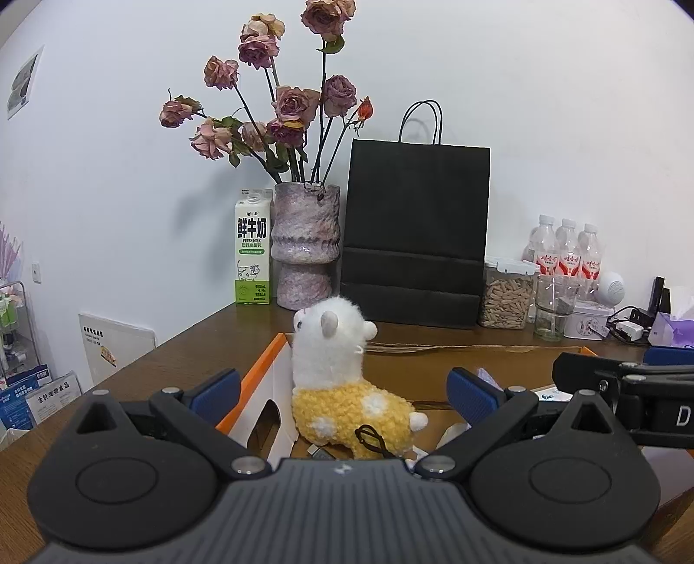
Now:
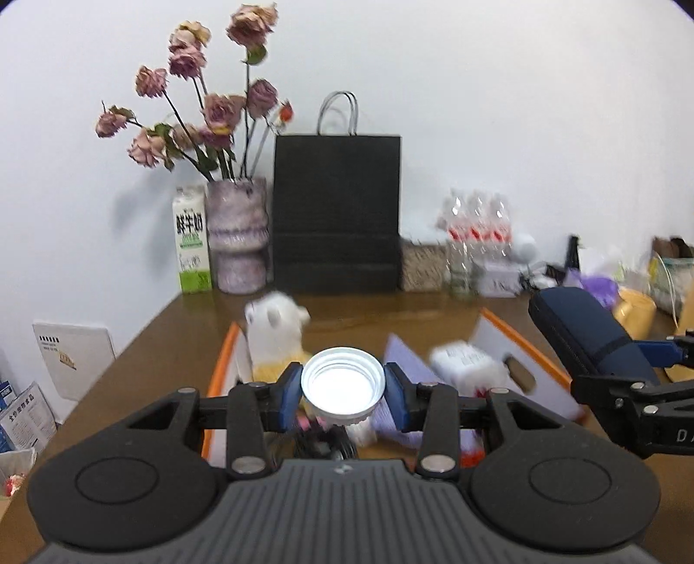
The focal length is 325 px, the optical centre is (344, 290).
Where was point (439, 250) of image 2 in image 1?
[525, 282]
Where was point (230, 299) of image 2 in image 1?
[287, 314]
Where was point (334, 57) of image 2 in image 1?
[416, 67]
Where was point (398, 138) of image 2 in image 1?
[486, 150]
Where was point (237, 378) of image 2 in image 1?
[270, 397]
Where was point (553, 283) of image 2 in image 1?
[640, 329]
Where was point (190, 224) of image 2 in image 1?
[252, 228]
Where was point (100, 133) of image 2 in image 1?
[164, 121]
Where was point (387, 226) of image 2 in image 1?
[471, 250]
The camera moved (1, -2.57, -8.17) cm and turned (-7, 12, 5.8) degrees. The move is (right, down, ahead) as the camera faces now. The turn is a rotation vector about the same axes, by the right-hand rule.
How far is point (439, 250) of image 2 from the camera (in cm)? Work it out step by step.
Same point in image 1: (525, 282)
Lens distortion: too large to triangulate
Depth ≈ 66.1 cm
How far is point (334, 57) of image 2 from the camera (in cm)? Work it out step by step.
Same point in image 1: (416, 67)
Lens distortion: too large to triangulate
Depth ≈ 60.6 cm
